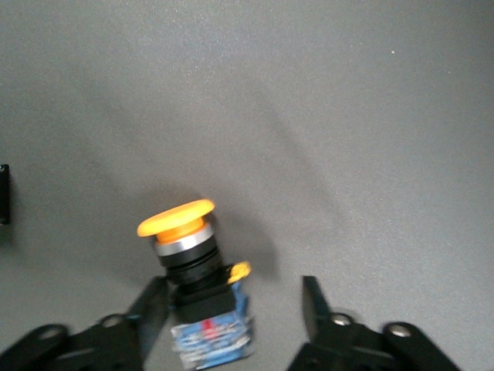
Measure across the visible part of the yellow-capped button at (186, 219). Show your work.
Actual size ≈ 3.7 cm
Opposite edges: (144, 236), (214, 208)
Size in pixels = √((214 - 144)² + (236 - 208)²) = 75 px
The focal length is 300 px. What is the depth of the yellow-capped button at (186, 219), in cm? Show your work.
Depth = focal length · actual size / size in pixels = 300 · 3.7 / 75 = 14.8 cm
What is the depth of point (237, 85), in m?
0.171
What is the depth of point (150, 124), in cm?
16.7
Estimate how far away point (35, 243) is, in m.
0.163
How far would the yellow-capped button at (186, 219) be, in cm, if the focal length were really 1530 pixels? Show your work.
Depth = focal length · actual size / size in pixels = 1530 · 3.7 / 75 = 75.5 cm
